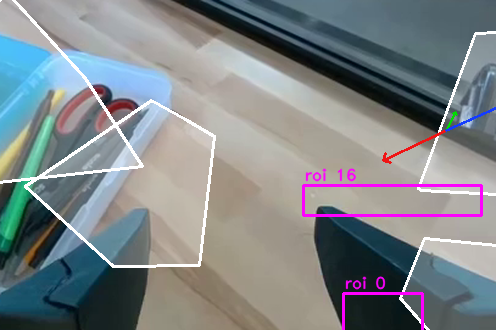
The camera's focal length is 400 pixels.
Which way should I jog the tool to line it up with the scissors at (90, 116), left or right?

Left.

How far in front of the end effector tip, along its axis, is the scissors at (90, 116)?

Approx. 25.9 cm.

